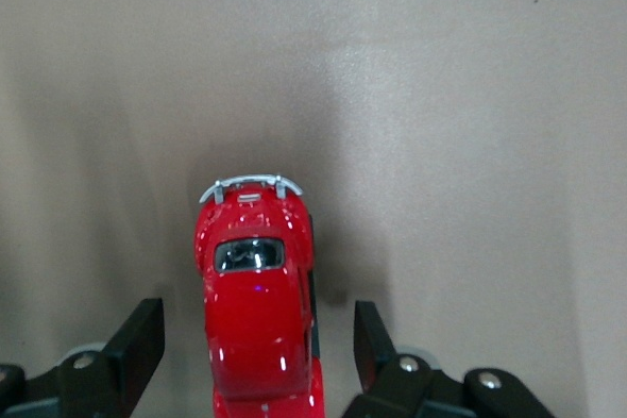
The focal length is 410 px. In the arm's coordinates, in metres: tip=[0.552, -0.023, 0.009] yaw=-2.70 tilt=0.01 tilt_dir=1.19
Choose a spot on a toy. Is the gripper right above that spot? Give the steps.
Toy: pixel (252, 231)
Where the gripper would land: (262, 318)
Gap right in the image ≈ -0.002 m
Gap up in the image ≈ 0.041 m
Image right, in the arm's axes = (cos(yaw), sin(yaw)) = (cos(-2.70), sin(-2.70)) = (-0.904, -0.427)
Image up, in the arm's axes = (-sin(yaw), cos(yaw)) = (0.427, -0.904)
Move = gap right × image right + gap up × image up = -0.002 × (-0.904, -0.427) + 0.041 × (0.427, -0.904) = (0.019, -0.036) m
Goal = tip + move = (0.552, -0.023) + (0.019, -0.036) = (0.571, -0.059) m
Length of the move = √(0.019² + (-0.036)²) = 0.041 m
Lined up (within 0.02 m)? 0.041 ≥ 0.02, so no
